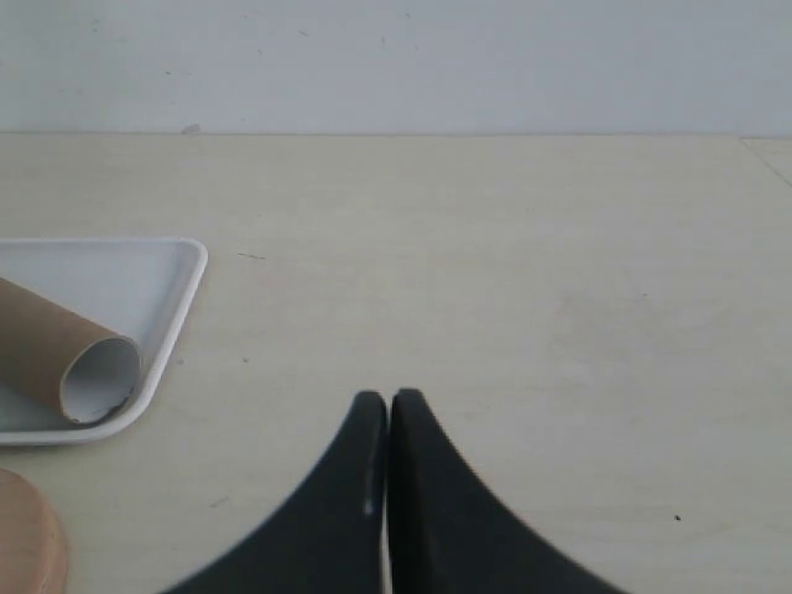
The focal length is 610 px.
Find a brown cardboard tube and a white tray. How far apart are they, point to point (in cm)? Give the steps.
Brown cardboard tube: pixel (62, 359), depth: about 31.9 cm
White tray: pixel (133, 285), depth: about 44.2 cm
Offset across the image: about 3.9 cm
Depth offset = 44.2 - 31.9 = 12.3 cm
Straight-line distance = sqrt(offset across the image^2 + depth offset^2) = sqrt(3.9^2 + 12.3^2) = 12.9 cm
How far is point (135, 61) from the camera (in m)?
0.630
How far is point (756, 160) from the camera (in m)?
0.603
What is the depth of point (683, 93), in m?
0.625
